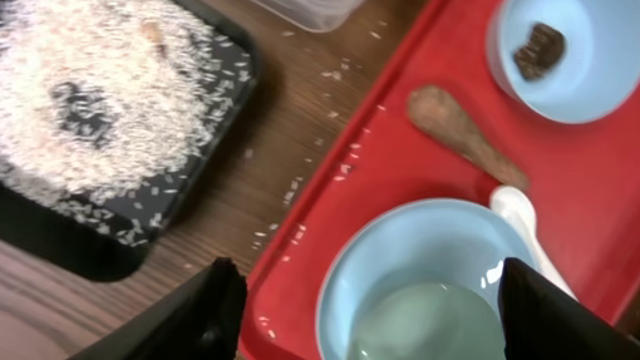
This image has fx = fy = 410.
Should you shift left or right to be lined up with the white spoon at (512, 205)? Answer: Right, as far as I can tell.
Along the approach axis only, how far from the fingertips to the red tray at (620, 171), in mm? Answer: 238mm forward.
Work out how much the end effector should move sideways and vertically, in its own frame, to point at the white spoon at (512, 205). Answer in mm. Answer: You'd move 114mm right and 123mm down.
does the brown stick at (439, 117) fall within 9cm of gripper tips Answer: no
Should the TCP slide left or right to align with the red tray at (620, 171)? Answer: Easy: right.
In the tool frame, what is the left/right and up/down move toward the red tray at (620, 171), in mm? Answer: The in-plane displacement from the gripper axis to the red tray at (620, 171) amounts to 221mm right and 114mm down.
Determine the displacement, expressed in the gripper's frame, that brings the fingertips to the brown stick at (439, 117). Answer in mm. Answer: The gripper should go 49mm right, 44mm down and 196mm forward.
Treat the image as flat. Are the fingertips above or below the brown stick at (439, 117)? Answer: The fingertips appear below the brown stick at (439, 117) in the image.
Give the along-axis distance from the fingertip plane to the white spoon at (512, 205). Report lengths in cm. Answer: About 20cm, forward only.
